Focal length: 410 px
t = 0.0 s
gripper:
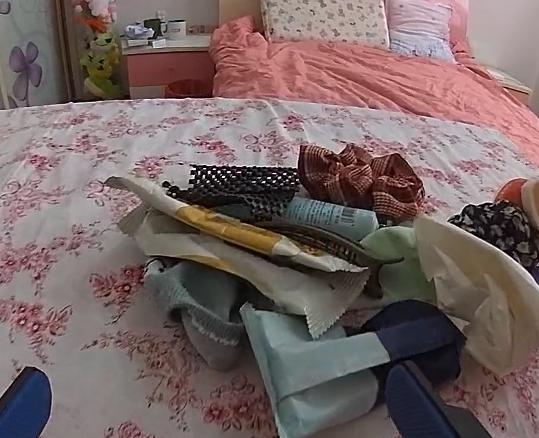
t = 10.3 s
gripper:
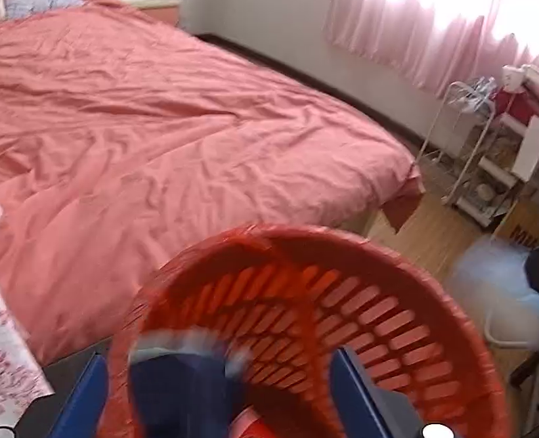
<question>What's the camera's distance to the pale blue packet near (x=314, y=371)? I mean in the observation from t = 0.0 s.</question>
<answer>145 millimeters</answer>
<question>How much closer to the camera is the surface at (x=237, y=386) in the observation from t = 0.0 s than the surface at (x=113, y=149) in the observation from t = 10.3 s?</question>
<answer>621 millimeters</answer>
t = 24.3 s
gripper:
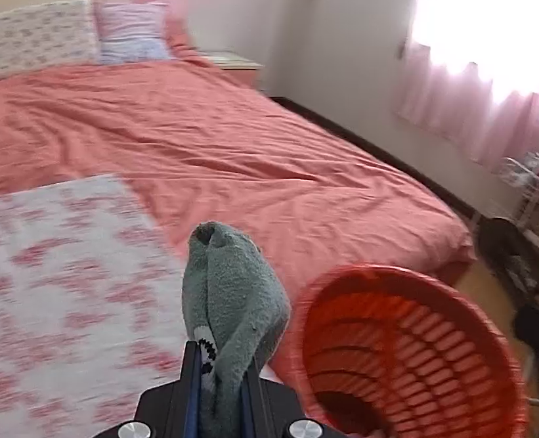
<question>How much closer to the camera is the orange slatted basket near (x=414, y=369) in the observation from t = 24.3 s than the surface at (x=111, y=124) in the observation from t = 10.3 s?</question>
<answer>384 millimeters</answer>
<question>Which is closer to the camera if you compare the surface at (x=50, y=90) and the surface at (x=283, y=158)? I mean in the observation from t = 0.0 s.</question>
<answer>The surface at (x=283, y=158)</answer>
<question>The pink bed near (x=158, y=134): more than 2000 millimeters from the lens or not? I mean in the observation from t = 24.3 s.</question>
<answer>Nope</answer>
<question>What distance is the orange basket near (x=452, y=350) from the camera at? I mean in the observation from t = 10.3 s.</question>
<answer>297 millimeters</answer>
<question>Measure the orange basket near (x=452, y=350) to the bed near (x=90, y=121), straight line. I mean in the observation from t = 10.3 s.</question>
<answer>886 millimeters</answer>
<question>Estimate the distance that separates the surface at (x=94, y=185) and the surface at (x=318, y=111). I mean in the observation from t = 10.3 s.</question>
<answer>681 millimeters</answer>
